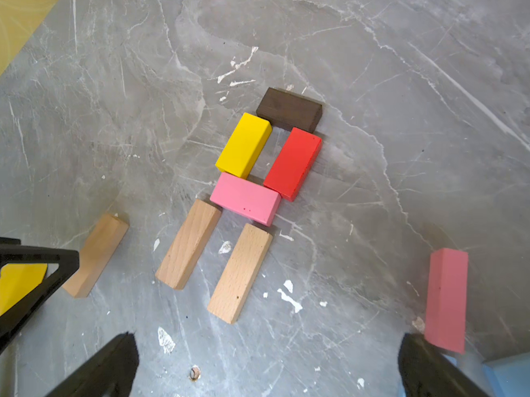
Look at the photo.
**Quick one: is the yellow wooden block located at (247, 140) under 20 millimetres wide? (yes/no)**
No

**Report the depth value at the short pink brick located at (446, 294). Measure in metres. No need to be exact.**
Approx. 0.18 metres

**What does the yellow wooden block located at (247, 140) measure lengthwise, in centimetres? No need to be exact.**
Approx. 6 centimetres

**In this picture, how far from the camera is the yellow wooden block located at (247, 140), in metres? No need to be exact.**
Approx. 0.26 metres

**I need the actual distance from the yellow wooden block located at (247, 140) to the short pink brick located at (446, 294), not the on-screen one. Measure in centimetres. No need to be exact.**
Approx. 19 centimetres

